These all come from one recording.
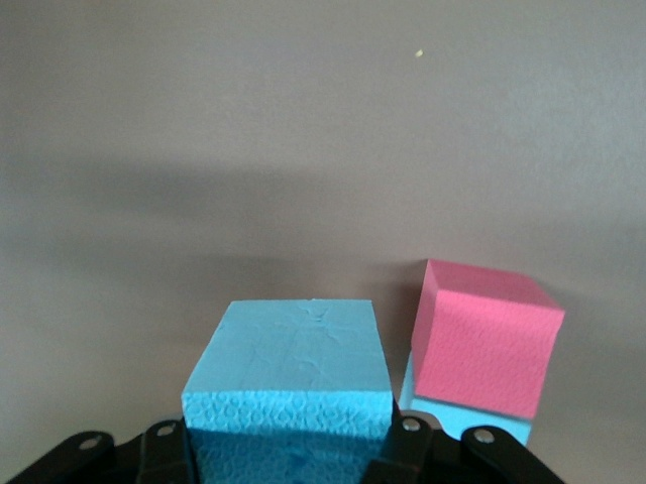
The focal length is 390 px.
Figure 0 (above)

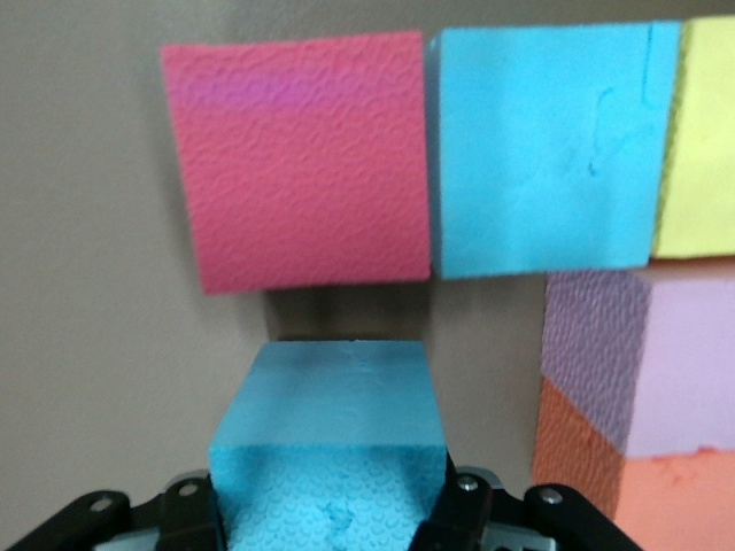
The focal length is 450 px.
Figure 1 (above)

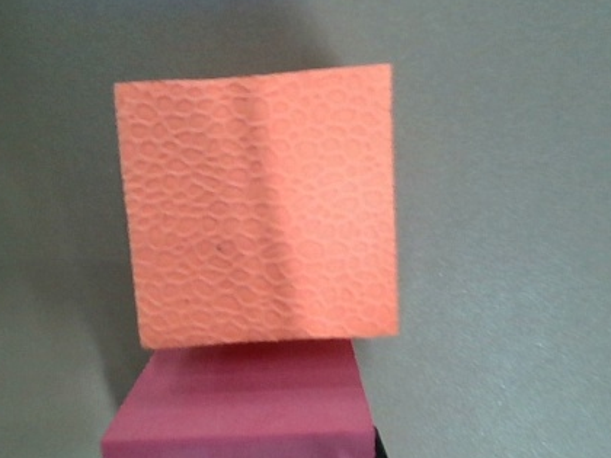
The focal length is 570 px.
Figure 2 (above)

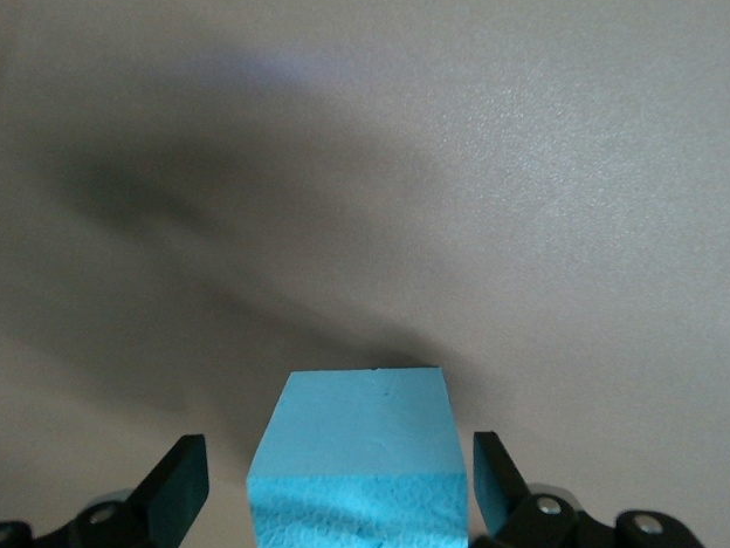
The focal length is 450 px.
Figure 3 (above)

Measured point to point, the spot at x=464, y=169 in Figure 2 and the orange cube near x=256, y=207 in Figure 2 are 87 mm apart.
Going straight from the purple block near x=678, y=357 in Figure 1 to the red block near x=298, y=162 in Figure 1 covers 121 mm.
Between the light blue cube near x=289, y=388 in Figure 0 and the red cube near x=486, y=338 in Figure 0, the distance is 121 mm.
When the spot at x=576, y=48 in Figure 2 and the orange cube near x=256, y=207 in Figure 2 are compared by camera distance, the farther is the spot at x=576, y=48 in Figure 2.
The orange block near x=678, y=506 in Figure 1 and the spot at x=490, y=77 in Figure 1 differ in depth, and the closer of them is the spot at x=490, y=77 in Figure 1.
